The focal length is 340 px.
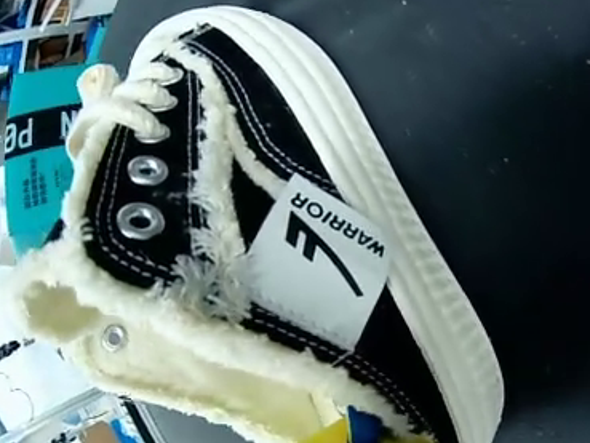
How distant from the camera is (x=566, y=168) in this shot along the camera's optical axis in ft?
0.243

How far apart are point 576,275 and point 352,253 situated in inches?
2.75

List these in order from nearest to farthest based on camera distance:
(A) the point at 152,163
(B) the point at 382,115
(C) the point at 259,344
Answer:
(C) the point at 259,344 < (A) the point at 152,163 < (B) the point at 382,115

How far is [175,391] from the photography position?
0.348ft

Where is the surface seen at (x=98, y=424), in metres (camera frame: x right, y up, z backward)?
(-1.066, -0.930, -1.269)

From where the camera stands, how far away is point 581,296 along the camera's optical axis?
7.3 cm

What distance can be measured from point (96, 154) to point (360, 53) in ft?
0.323

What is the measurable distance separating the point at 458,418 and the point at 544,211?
0.067m

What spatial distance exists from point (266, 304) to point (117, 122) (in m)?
0.071

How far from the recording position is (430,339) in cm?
8.3

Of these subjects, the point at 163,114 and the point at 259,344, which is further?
the point at 163,114

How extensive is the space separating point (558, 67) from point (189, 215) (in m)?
0.110

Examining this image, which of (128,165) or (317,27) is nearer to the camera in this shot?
(128,165)

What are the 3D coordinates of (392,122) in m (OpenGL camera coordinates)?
(0.034, 0.037, -0.115)

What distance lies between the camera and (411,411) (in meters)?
0.073

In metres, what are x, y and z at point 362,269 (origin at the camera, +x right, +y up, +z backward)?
(0.017, -0.012, -0.084)

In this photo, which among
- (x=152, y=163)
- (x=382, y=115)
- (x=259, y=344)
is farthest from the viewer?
(x=382, y=115)

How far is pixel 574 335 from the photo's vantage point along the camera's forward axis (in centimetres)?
7.4

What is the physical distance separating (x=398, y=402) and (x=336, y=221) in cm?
5.0

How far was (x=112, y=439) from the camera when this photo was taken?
1279 mm

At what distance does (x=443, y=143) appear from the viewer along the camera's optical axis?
0.103 meters

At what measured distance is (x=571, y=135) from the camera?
0.071 metres
